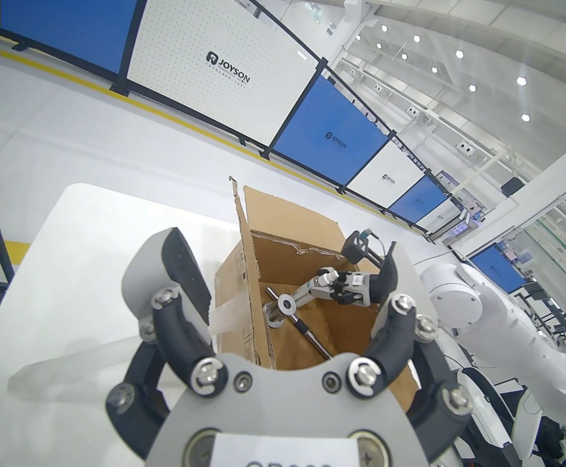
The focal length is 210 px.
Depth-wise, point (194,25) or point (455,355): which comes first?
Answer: point (194,25)
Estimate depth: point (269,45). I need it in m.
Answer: 1.69
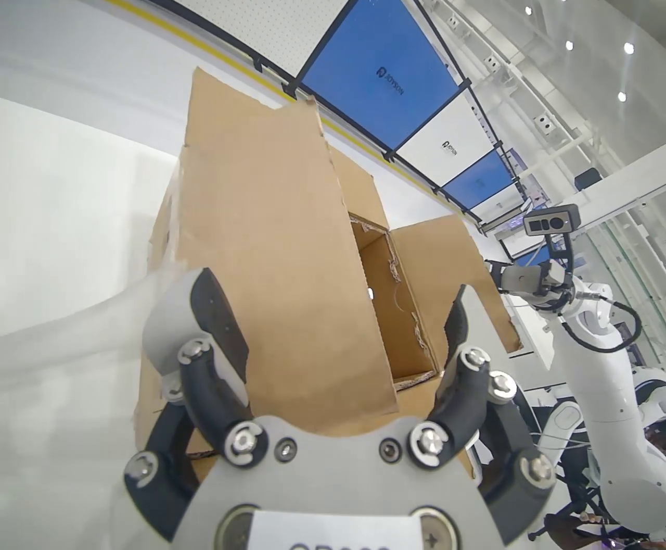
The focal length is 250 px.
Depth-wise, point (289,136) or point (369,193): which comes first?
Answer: point (289,136)
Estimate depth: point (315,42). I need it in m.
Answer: 1.76
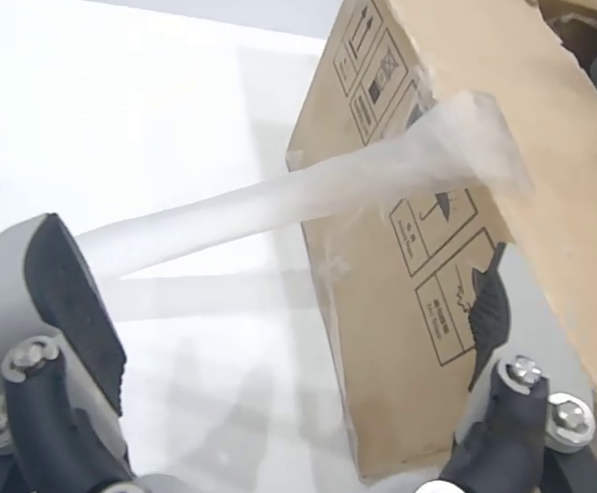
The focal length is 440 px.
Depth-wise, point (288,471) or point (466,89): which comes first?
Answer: point (466,89)
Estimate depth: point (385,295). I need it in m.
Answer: 0.21
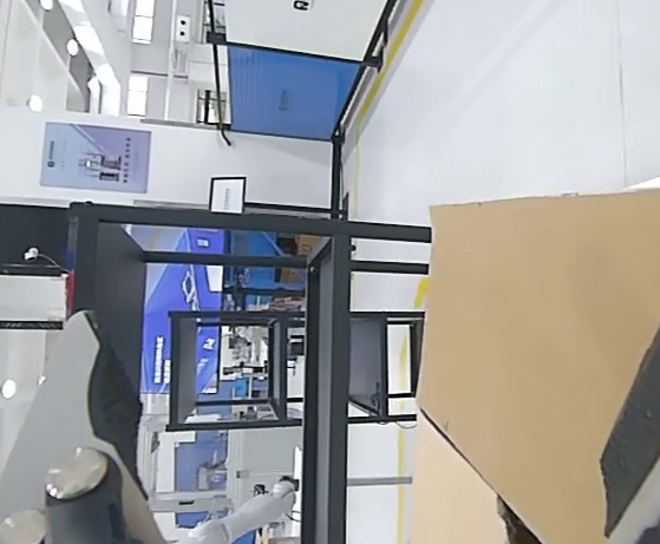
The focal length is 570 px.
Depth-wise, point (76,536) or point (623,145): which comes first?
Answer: point (76,536)
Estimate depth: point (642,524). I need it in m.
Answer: 0.07
